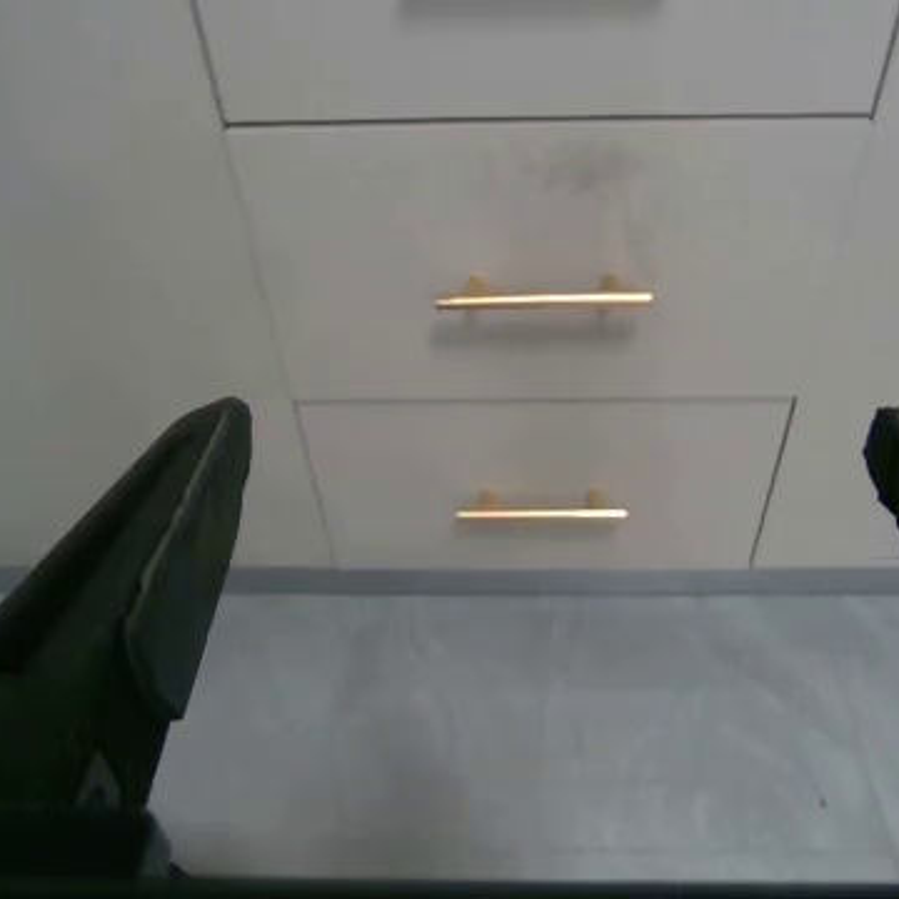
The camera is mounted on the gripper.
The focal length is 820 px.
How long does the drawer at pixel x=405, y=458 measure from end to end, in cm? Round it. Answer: 37 cm
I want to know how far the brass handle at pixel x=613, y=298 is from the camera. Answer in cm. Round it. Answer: 54 cm
